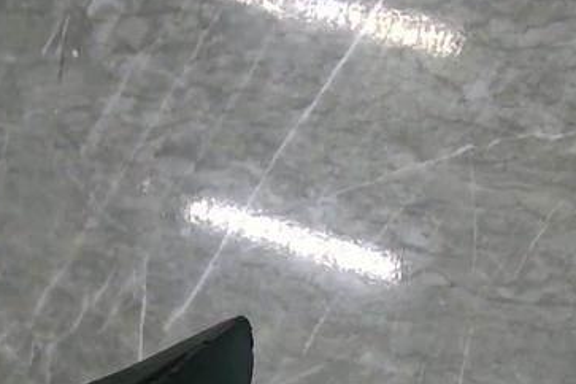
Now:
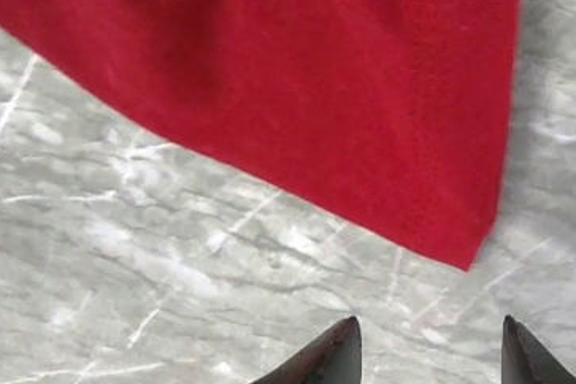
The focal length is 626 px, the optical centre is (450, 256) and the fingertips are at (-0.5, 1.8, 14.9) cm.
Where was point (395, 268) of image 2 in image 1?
[475, 244]
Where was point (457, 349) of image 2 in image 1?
[521, 300]
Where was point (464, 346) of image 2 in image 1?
[525, 296]
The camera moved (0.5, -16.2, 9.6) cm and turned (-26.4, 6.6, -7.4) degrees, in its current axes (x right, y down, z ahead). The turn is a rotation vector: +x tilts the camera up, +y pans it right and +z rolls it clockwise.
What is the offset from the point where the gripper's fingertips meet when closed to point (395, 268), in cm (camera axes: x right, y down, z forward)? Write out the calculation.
Match in image 1: (475, 244)
Lens distortion: small
Corrected for the turn = (475, 244) rotated by (26.4, -6.6, 7.4) degrees = (422, -71)
Disparity in y = -71 - 268 = -339 px
Pixels from centre = -71 - 256 = -327 px
Depth = (focal length × move down - pixels from centre × move ahead) / disparity = (626 × (-16.2) - (-327) × 9.6) / (-339) = (-10141.2 - (-3139.2)) / (-339) = -7002 / (-339) = 20.7 cm
Right of the camera = (x - centre x) × depth / focal length = (395 - 450) × 20.7 / 626 = -1.8 cm
Down from the camera = (y - centre y) × depth / focal length = (268 - 256) × 20.7 / 626 = 0.4 cm
Offset = (right, down, depth) - fingertips = (-1.8, 0.4, 20.7) - (-0.5, 1.8, 14.9) = (-1.3, -1.4, 5.8) cm
If I closed now, would that point be between the fingertips? no
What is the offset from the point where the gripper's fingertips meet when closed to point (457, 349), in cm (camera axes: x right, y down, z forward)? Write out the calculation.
Match in image 1: (521, 300)
Lens distortion: small
Corrected for the turn = (521, 300) rotated by (26.4, -6.6, 7.4) degrees = (463, 4)
Disparity in y = 4 - 349 = -345 px
Pixels from centre = 4 - 256 = -252 px
Depth = (focal length × move down - pixels from centre × move ahead) / disparity = (626 × (-16.2) - (-252) × 9.6) / (-345) = (-10141.2 - (-2419.2)) / (-345) = -7722 / (-345) = 22.4 cm
Right of the camera = (x - centre x) × depth / focal length = (457 - 450) × 22.4 / 626 = 0.3 cm
Down from the camera = (y - centre y) × depth / focal length = (349 - 256) × 22.4 / 626 = 3.3 cm
Offset = (right, down, depth) - fingertips = (0.3, 3.3, 22.4) - (-0.5, 1.8, 14.9) = (0.8, 1.5, 7.5) cm
If I closed now, would that point be between the fingertips? no
